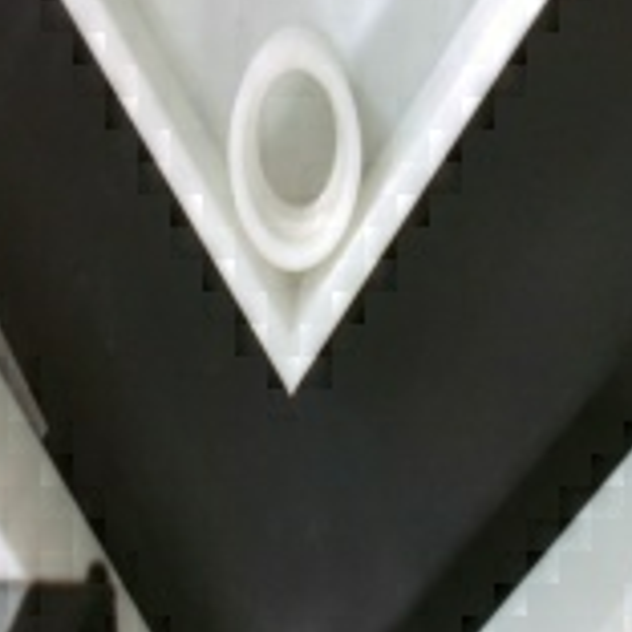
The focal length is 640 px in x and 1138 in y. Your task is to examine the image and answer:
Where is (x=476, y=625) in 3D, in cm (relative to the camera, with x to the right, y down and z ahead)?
(5.2, 5.7, 21.0)

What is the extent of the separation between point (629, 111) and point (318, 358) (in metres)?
0.099

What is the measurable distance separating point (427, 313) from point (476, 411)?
24mm

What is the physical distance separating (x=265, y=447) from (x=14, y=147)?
0.282 feet

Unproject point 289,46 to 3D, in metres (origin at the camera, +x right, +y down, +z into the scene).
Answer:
(-0.006, -0.036, 0.152)

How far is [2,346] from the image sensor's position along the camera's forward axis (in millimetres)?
192

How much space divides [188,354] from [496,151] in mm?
96

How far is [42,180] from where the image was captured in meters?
0.183

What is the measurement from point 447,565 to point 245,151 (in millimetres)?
103

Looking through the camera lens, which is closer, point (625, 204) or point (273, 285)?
point (273, 285)

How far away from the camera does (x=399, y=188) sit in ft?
0.482

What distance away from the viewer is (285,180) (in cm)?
18.4

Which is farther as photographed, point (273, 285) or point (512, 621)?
point (512, 621)

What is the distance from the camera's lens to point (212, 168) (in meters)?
0.161

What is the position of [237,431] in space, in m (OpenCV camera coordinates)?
(-0.024, 0.020, 0.197)

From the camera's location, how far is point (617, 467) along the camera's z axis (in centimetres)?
19.9

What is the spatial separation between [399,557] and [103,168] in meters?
0.112

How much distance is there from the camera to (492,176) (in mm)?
182

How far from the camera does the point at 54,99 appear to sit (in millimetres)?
179

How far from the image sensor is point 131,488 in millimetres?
201
